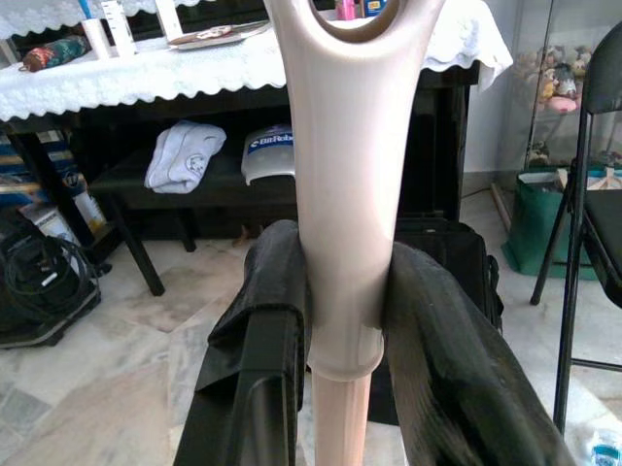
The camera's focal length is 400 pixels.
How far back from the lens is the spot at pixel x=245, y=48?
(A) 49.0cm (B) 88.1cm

(B) 88.1cm

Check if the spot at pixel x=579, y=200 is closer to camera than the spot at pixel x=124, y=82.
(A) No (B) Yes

(B) Yes

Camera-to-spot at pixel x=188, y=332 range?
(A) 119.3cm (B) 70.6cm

(A) 119.3cm

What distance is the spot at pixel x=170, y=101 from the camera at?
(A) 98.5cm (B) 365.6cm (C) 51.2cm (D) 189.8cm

(A) 98.5cm

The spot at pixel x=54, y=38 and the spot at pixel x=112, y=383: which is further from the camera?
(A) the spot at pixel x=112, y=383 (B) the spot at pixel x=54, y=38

(B) the spot at pixel x=54, y=38

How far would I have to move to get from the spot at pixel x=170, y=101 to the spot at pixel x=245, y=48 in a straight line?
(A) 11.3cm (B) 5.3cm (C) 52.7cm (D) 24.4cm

(D) 24.4cm

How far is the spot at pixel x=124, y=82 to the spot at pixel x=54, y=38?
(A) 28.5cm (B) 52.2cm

(B) 52.2cm

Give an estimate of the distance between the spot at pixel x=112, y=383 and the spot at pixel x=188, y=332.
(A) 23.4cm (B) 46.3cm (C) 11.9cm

(A) 23.4cm

